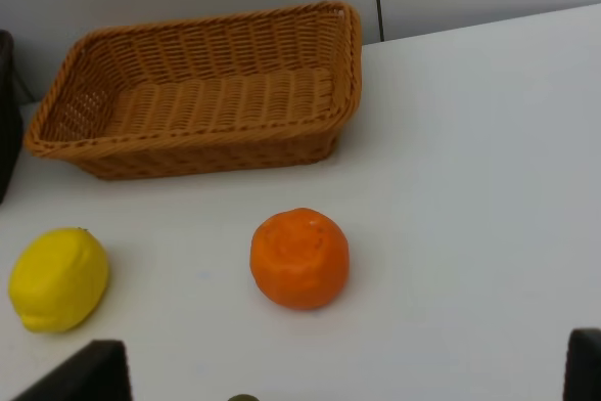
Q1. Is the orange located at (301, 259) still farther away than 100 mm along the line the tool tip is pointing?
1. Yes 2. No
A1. 1

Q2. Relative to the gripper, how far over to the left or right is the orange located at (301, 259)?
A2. Left by 2.0 cm

